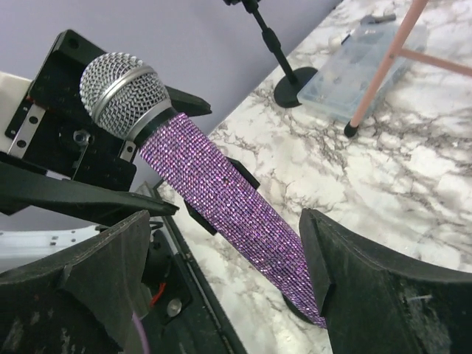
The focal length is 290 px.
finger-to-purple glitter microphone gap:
9 centimetres
